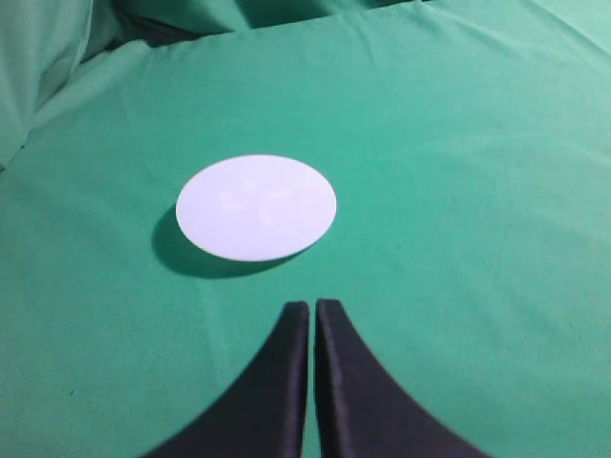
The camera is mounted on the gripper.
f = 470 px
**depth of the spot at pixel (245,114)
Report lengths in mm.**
Its depth is about 472 mm.

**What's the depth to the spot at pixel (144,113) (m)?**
Roughly 0.497 m from the viewpoint.

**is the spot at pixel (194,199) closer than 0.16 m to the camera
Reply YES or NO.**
NO

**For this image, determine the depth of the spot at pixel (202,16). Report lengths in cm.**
It's roughly 64.7 cm from the lens.

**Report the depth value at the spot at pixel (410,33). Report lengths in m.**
About 0.575 m.

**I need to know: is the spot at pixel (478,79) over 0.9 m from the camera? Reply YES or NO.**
NO

